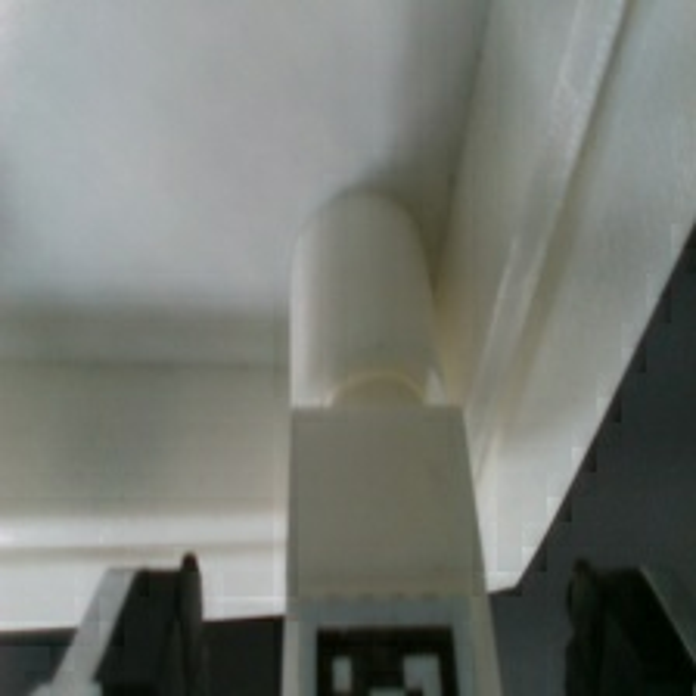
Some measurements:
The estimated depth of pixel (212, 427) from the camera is 12.4 centimetres.
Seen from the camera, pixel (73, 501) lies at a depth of 11.3 centimetres.
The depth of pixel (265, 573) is 12.6 centimetres.
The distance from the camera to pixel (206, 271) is 11.6 centimetres.
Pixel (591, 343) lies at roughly 9.4 centimetres from the camera.
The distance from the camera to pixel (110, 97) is 9.4 centimetres.
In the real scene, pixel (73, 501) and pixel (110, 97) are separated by 5.4 centimetres, point to point.
